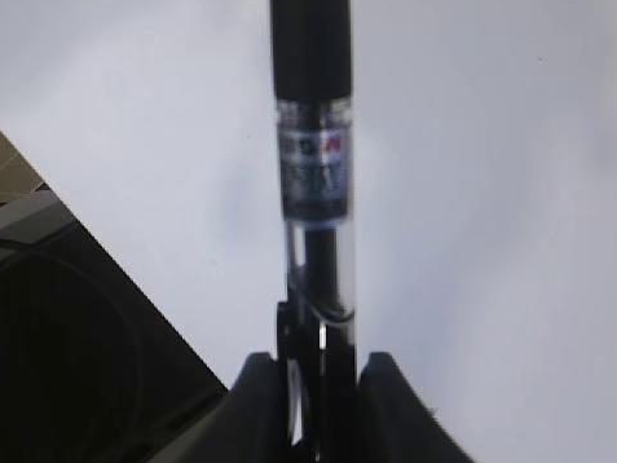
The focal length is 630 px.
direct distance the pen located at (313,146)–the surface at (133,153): 25.7 cm
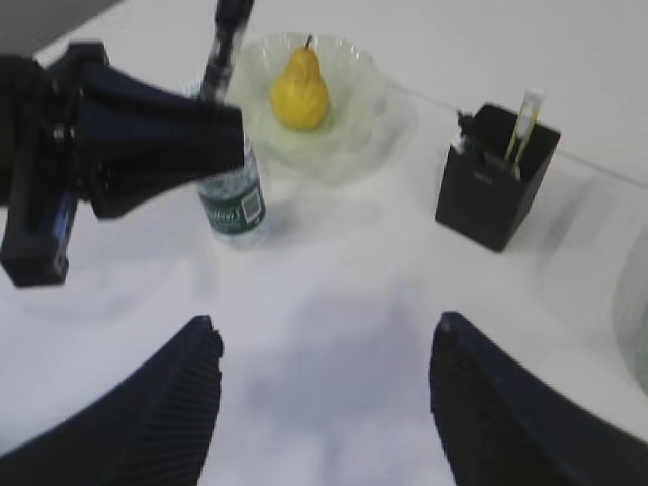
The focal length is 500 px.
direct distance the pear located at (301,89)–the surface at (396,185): 15.9 cm
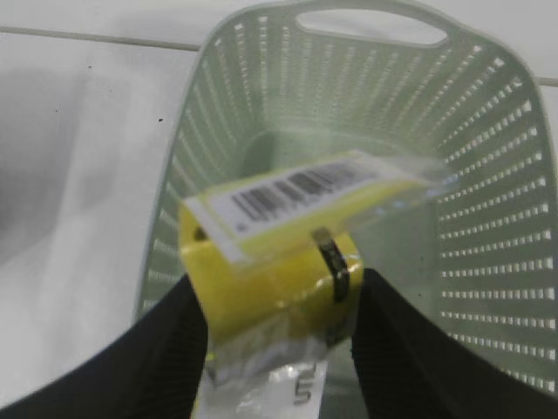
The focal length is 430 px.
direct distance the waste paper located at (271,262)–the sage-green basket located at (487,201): 15.1 cm
